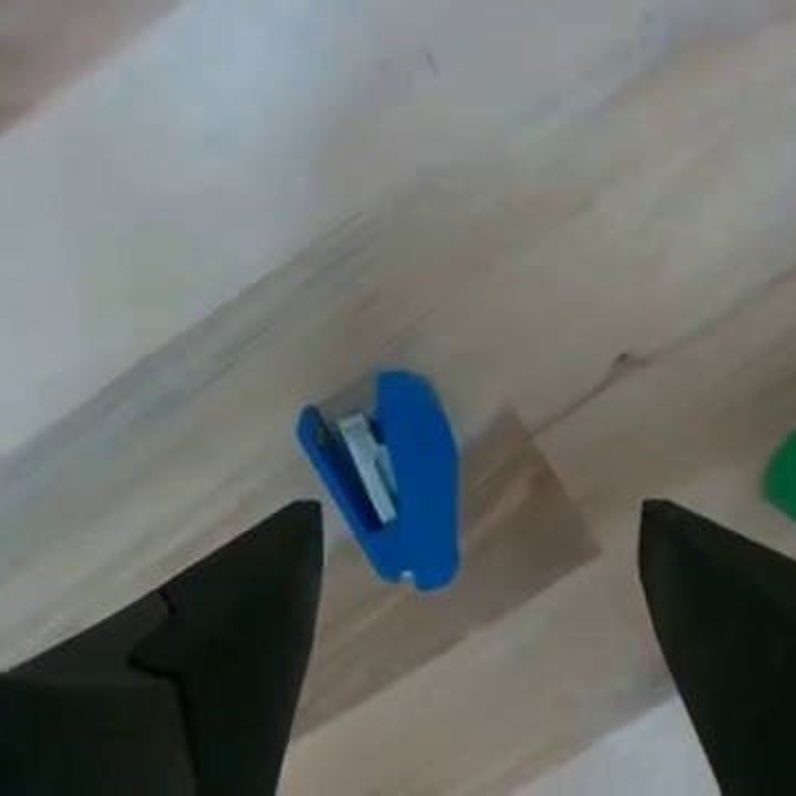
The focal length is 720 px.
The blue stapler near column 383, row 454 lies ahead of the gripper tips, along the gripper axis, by 0.02 meters.
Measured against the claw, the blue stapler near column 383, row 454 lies left.
